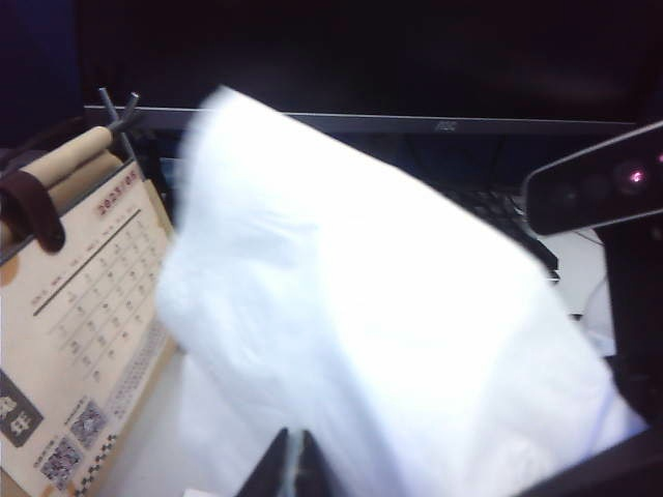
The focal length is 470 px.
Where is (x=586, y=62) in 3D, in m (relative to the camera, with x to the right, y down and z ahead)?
(0.253, -0.193, 0.486)

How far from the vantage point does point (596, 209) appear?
144mm

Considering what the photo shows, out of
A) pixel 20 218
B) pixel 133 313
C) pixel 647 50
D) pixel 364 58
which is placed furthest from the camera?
pixel 647 50

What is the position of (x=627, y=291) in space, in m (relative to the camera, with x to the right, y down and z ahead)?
(0.089, 0.013, 0.147)

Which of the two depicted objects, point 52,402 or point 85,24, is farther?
point 85,24

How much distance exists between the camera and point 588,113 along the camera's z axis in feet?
1.74

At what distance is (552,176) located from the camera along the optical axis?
15.2 cm

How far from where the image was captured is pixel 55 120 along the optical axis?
1.609 ft

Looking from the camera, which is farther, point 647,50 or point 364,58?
point 647,50

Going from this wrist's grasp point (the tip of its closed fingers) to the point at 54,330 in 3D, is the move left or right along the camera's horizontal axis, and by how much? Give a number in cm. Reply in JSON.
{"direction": "left", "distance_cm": 12.4}

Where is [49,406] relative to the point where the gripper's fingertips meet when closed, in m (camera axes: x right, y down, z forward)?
(-0.123, 0.033, 0.119)

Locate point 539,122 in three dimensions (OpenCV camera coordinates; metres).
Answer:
(0.213, -0.137, 0.507)

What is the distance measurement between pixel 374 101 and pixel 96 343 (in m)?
0.29

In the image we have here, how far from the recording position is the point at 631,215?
137 millimetres

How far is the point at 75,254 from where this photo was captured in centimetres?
23.6

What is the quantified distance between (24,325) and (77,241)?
0.05 m

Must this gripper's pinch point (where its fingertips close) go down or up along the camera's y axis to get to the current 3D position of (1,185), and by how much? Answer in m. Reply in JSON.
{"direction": "up", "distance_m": 0.065}

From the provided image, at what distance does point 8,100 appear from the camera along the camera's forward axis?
0.46m

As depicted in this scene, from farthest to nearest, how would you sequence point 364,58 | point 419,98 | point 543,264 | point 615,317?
1. point 543,264
2. point 419,98
3. point 364,58
4. point 615,317

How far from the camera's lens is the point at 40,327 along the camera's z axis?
0.21 metres

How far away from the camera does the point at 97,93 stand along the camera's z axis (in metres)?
0.32

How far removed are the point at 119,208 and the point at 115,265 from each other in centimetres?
3.3

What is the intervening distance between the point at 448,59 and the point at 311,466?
0.40 m

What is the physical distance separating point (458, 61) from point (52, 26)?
14.81 inches

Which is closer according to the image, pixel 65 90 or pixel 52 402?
pixel 52 402

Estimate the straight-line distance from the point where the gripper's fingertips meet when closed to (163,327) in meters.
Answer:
0.23

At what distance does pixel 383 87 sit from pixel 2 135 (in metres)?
0.39
